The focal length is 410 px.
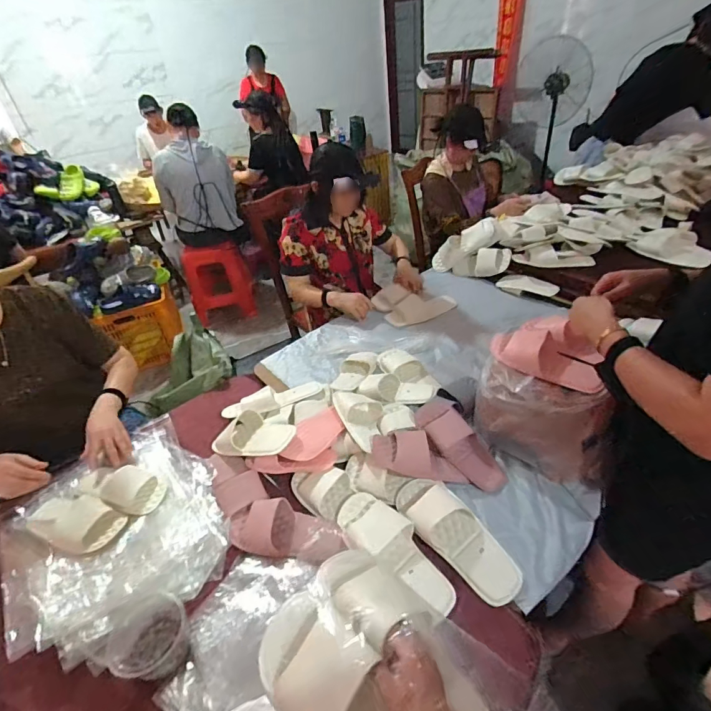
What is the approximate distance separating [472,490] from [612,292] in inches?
19.29

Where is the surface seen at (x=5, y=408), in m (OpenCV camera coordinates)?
(-0.846, 0.127, 1.021)

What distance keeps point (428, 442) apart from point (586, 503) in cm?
32.6

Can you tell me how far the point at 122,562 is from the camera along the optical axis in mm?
786

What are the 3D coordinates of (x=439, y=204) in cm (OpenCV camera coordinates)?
(35.6, -63.6, 167.4)

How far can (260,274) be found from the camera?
2352 mm

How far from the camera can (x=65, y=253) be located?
1925 mm

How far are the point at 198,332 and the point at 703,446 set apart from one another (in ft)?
4.49

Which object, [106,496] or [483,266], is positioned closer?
[106,496]

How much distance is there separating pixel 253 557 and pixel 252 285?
5.947 feet

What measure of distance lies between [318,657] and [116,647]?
424 mm

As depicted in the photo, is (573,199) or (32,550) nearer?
(32,550)

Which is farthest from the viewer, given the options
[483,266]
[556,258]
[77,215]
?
[77,215]

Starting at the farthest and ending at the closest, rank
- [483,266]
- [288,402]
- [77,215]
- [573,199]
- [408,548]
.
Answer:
[77,215], [573,199], [483,266], [288,402], [408,548]

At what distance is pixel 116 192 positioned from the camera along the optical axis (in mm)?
2348

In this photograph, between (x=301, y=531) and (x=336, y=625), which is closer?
(x=336, y=625)

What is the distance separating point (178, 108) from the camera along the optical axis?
199.6cm

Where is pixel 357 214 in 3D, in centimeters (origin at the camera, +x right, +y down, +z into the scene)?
(0.9, -51.1, 145.6)

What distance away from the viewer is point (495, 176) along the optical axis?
2084 mm

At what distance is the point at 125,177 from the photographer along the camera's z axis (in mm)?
2309

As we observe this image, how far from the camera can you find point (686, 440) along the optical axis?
1.723 feet

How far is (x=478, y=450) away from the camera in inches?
35.09

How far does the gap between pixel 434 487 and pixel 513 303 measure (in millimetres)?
763
